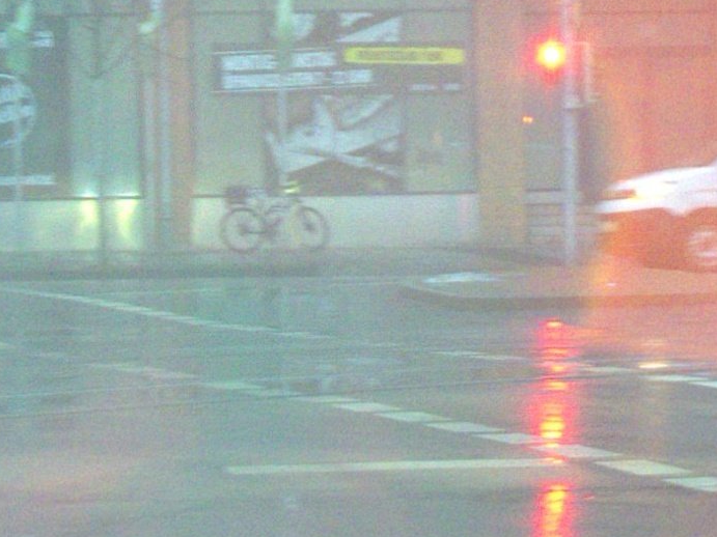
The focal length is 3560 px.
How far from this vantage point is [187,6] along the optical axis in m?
54.2

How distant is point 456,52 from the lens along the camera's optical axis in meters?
57.0

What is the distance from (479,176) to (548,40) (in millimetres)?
2418

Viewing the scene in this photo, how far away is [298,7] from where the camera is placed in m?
56.8

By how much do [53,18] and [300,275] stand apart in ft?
20.0

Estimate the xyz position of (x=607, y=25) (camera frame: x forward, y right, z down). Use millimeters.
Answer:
(48794, 3408, -3308)

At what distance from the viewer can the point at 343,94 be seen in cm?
5688

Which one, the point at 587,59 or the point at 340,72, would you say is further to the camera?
the point at 340,72

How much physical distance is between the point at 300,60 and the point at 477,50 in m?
2.86

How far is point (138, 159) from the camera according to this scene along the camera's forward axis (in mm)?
56736

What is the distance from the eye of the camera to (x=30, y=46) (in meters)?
56.6

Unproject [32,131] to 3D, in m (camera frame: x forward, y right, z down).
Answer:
(56.56, -5.20, -2.19)

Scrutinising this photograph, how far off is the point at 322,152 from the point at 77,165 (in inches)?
154

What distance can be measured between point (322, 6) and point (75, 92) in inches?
185

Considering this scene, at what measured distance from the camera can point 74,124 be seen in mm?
56655

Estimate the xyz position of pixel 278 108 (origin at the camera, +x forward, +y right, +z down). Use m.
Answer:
(56.88, -1.28, -2.54)

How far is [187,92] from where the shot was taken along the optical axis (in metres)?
56.7

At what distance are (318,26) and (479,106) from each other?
374 cm

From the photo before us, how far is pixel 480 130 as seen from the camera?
5701 cm
